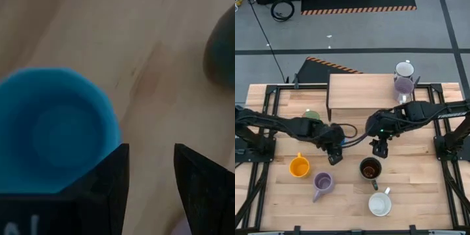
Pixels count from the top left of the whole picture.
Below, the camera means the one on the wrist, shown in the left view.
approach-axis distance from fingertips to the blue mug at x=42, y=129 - 3.8 inches.
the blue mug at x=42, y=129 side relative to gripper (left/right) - Left.
